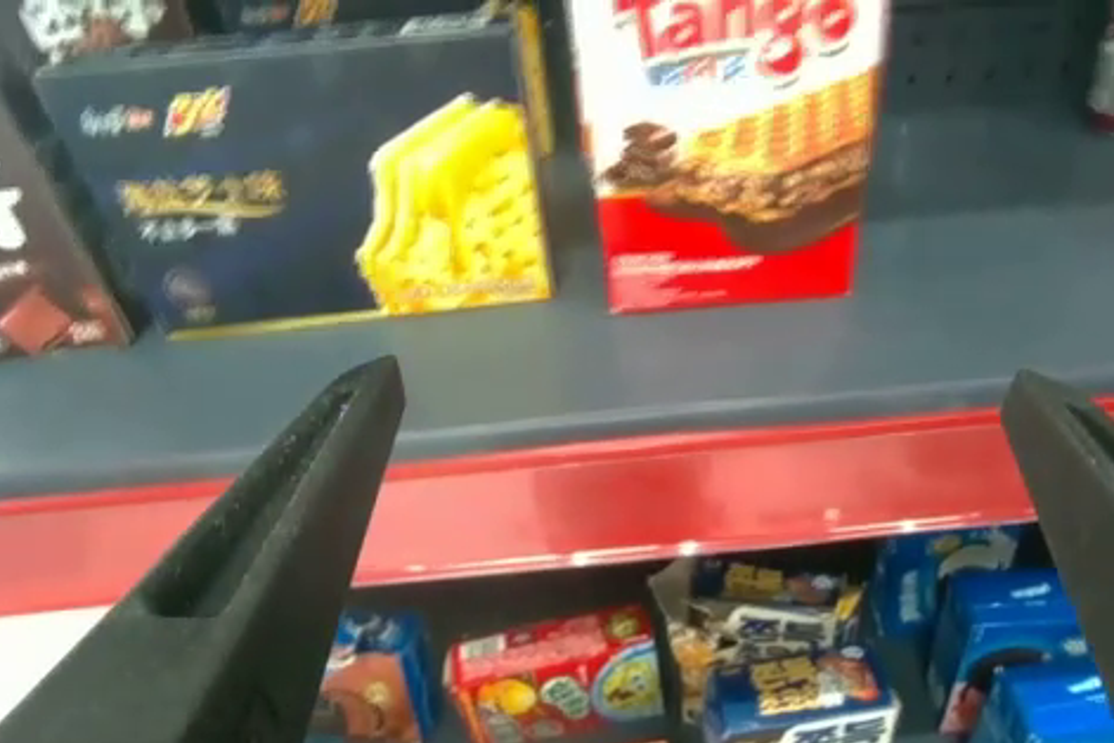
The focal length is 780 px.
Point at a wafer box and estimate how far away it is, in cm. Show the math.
Location: (727, 86)
Edge pixels: (590, 156), (871, 156)
Apparent size = 871 - 590 = 281 px
True size ≈ 9.7 cm
Distance from the camera = focal length * true size / apparent size = 780 * 9.7 / 281 = 26.9 cm
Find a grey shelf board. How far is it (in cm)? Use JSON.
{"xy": [1079, 252], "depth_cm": 32.2}
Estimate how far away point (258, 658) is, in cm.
7.9
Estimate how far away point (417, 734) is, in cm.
59.4
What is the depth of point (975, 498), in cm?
26.3
